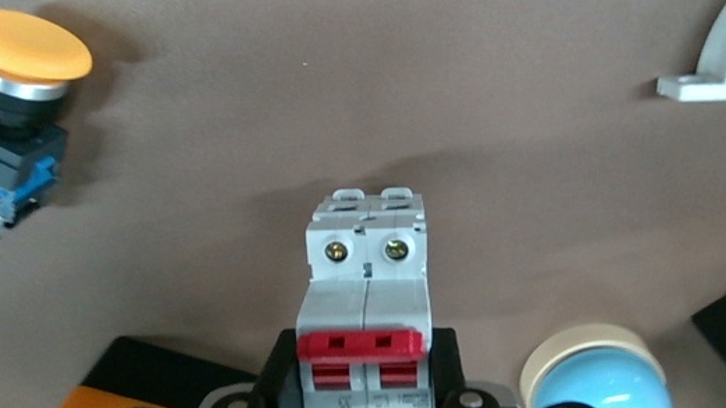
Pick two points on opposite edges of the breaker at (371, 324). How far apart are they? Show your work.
Real size ≈ 3.5 cm
Opposite edges: (296, 327), (430, 322)
Size in the image = √((430 - 296)² + (327 - 322)²) = 134 px
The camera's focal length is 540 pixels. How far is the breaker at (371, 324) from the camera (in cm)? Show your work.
Distance from the camera = focal length × real size / size in the image = 540 × 3.5 / 134 = 14.1 cm
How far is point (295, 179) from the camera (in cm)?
22.2
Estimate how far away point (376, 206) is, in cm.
18.0
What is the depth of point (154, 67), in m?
0.206
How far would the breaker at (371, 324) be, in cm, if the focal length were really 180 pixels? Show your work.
Distance from the camera = focal length × real size / size in the image = 180 × 3.5 / 134 = 4.7 cm
